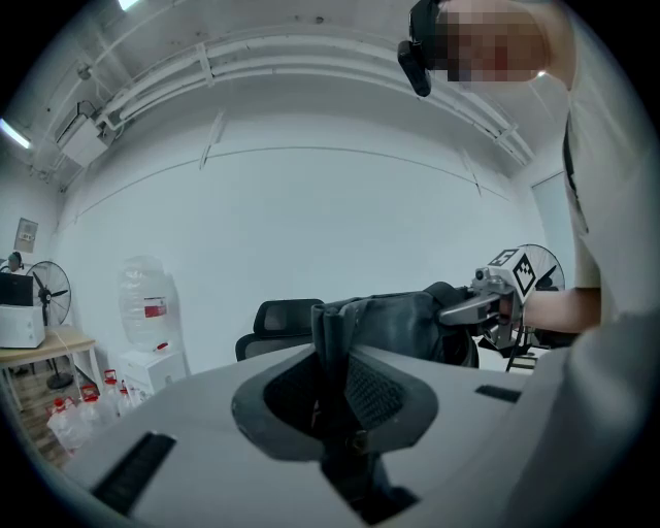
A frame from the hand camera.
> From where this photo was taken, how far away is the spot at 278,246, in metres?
I'd estimate 0.865 m.
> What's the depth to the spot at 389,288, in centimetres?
Around 90.8 cm.
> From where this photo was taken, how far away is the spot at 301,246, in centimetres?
Somewhere near 88.0 cm.
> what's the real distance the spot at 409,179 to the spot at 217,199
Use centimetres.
approx 141.8 cm
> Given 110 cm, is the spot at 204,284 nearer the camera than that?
Yes.
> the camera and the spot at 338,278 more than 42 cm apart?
Yes.
